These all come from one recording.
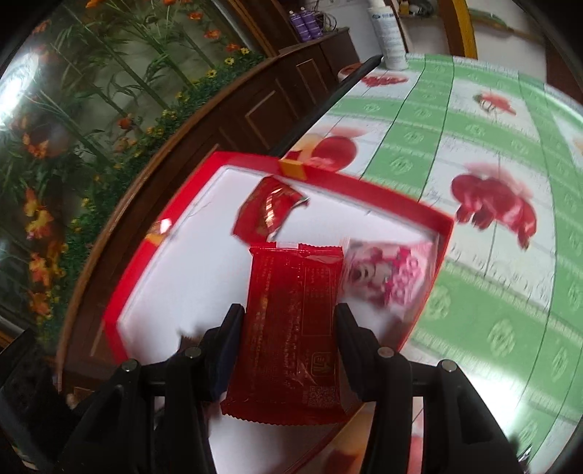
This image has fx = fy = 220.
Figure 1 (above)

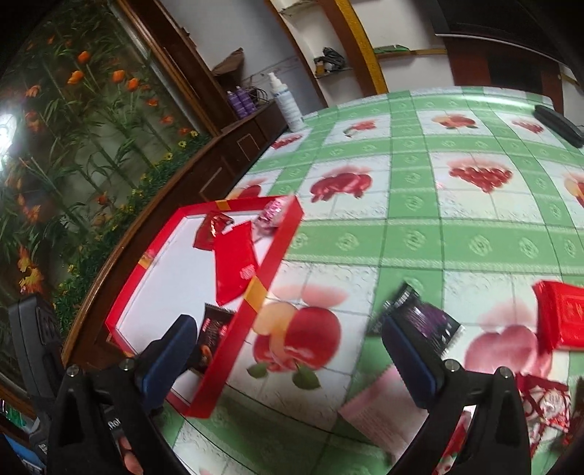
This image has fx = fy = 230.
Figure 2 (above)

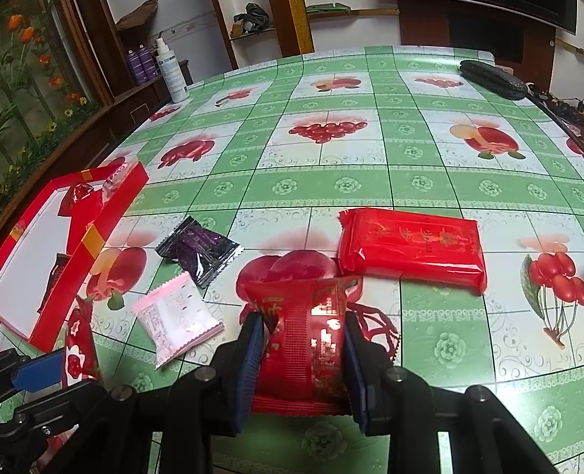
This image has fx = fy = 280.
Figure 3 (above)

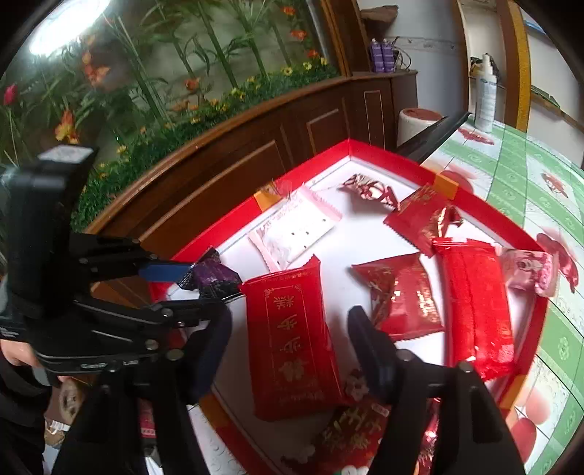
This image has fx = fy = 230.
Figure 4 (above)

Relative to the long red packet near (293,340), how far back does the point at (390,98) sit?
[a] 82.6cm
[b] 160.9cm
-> a
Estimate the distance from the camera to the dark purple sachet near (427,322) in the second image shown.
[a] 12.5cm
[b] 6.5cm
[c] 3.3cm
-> a
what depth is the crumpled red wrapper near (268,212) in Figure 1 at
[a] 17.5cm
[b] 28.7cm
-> a
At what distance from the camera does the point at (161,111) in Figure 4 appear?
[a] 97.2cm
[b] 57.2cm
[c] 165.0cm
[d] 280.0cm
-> b
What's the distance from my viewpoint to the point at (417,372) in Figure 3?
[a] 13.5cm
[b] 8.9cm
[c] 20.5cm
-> a
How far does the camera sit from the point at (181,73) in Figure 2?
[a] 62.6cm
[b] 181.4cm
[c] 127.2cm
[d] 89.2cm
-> d
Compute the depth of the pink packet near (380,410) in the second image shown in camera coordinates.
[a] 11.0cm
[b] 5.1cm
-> a
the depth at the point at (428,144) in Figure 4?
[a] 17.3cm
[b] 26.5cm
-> b
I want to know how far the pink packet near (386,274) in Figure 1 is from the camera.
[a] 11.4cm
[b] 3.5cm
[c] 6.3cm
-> a
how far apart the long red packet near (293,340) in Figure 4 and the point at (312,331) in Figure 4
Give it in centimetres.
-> 1.3cm
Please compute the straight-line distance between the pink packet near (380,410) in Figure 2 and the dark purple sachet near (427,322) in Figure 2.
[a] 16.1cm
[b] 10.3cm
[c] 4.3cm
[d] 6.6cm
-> d
